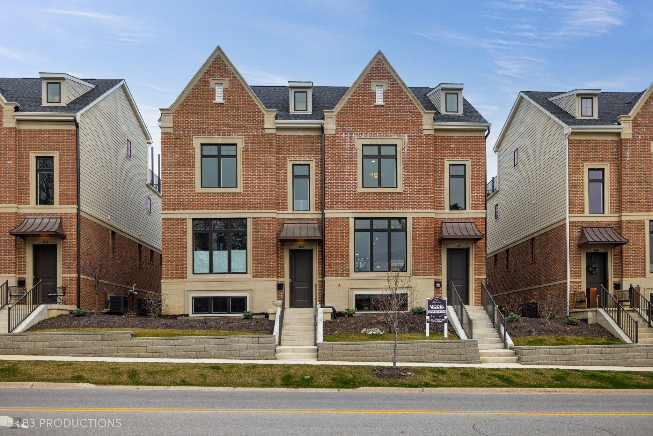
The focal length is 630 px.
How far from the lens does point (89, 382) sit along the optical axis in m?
16.5

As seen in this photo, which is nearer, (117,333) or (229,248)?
(117,333)

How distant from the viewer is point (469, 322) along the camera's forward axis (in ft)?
71.7

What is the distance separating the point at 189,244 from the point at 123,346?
7.23 metres

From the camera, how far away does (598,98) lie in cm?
3228

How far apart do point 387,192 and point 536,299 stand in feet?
31.8

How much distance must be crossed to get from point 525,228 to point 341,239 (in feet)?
38.3

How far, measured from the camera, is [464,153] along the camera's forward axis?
2795 cm

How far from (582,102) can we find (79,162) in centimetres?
2288

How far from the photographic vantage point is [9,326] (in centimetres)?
2152

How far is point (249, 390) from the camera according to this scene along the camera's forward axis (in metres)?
16.2

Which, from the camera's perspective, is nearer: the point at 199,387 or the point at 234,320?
the point at 199,387

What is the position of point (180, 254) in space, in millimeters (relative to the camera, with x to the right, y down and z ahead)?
(-6161, 1529, 26500)

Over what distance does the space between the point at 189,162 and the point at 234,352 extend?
387 inches

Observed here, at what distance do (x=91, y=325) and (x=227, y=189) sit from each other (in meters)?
7.86

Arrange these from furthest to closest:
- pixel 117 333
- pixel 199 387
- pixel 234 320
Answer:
pixel 234 320 > pixel 117 333 > pixel 199 387

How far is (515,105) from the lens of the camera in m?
34.2

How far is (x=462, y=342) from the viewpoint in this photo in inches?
805

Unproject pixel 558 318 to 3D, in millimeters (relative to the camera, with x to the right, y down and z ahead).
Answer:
(9988, 4332, 27016)

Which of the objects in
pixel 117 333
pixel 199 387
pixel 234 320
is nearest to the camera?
pixel 199 387

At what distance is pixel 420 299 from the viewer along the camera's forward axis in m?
26.5

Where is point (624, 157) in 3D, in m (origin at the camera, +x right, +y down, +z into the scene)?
(13.19, -2.69, 27.78)
